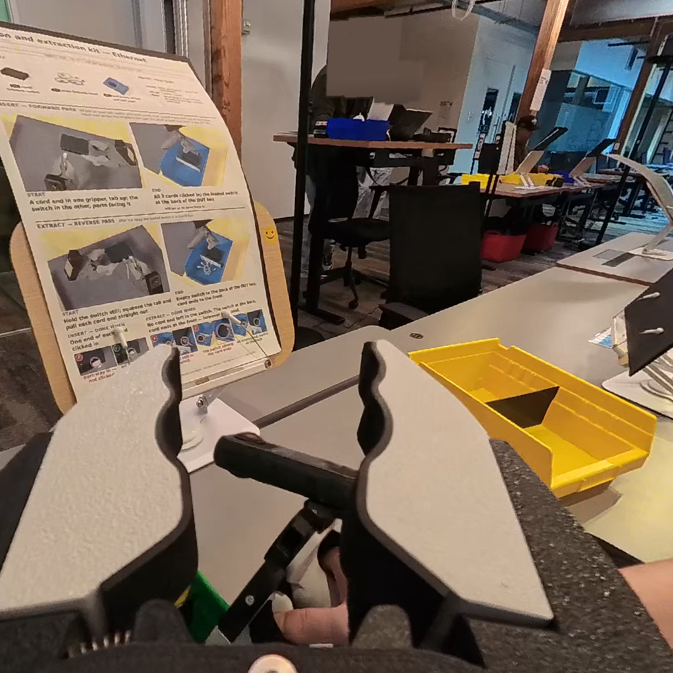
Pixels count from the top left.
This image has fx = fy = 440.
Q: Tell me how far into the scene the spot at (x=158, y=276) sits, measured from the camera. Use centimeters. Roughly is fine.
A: 50 cm
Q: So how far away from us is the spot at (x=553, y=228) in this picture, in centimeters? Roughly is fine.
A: 544 cm
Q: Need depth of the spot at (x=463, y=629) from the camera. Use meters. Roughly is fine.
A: 0.06 m
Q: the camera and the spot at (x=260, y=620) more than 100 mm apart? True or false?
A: True
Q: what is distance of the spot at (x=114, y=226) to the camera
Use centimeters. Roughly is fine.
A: 47 cm
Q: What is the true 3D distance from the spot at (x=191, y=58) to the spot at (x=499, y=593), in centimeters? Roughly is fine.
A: 538 cm
